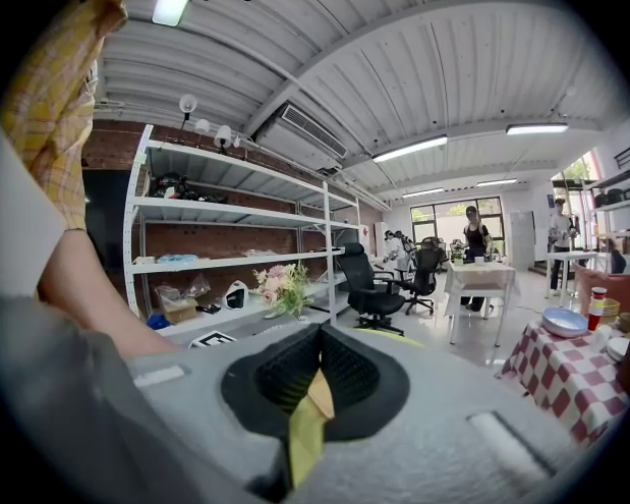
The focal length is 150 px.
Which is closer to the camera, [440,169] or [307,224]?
[307,224]

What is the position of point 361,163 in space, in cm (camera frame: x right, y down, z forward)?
(98.1, -186.4, 289.8)

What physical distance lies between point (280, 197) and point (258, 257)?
134.6 centimetres

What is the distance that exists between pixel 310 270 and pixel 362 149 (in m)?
2.667

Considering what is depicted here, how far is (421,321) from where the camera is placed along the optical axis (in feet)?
6.147

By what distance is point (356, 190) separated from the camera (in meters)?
4.016

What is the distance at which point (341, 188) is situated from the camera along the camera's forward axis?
3.763 m

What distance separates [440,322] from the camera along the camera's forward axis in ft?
5.684

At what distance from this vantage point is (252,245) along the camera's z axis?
206.1 cm

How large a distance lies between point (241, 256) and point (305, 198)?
1370mm

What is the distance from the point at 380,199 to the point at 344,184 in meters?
2.400

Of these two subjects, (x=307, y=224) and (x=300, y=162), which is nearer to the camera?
(x=307, y=224)

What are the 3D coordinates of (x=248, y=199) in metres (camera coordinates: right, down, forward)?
(-0.924, -0.736, 1.995)

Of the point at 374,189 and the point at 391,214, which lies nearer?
the point at 374,189

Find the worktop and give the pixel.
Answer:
[305, 430]

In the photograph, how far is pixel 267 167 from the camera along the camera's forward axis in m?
2.264

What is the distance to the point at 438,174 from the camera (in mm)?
3366

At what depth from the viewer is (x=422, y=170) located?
3.376 metres
